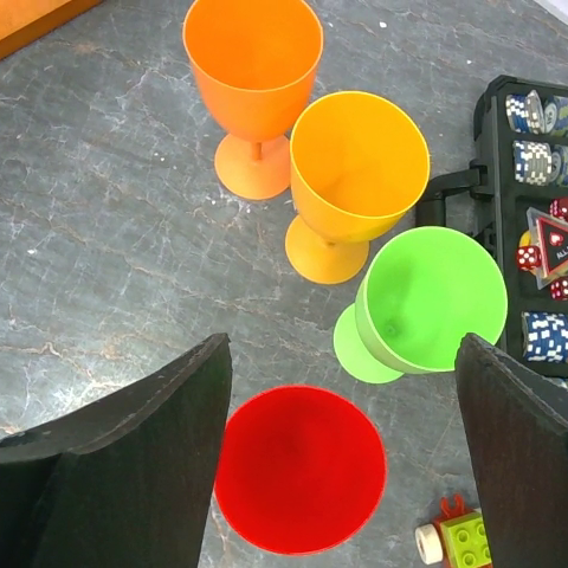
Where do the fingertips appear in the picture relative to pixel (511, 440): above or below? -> above
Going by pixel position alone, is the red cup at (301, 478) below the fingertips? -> yes
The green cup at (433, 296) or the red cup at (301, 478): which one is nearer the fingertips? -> red cup
